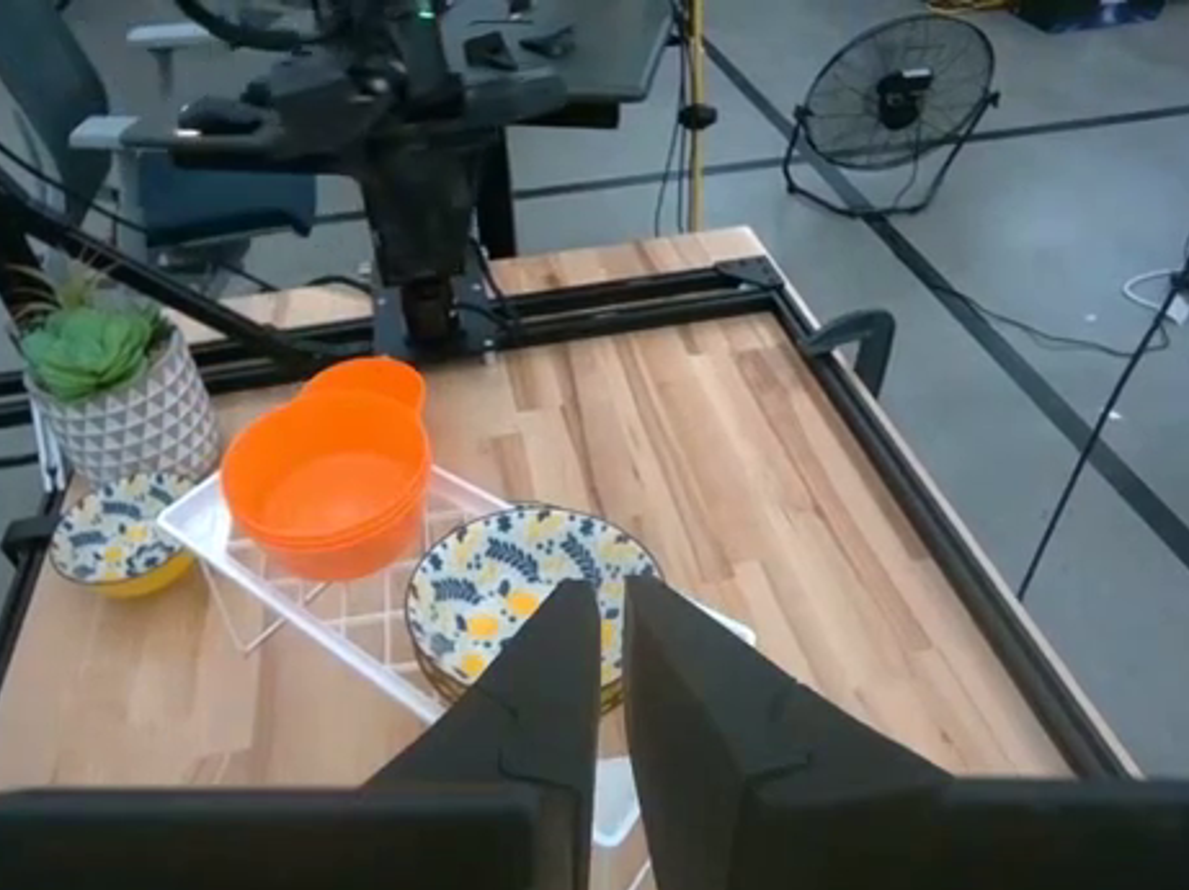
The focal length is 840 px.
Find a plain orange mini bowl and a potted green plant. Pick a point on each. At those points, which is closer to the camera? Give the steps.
Plain orange mini bowl: at (323, 478), depth ≈ 52.4 cm
Potted green plant: at (112, 375), depth ≈ 67.3 cm
Depths: 52.4 < 67.3
Closer: plain orange mini bowl
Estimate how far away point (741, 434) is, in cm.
76.8
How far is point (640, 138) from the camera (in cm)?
318.2
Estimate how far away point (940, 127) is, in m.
2.68
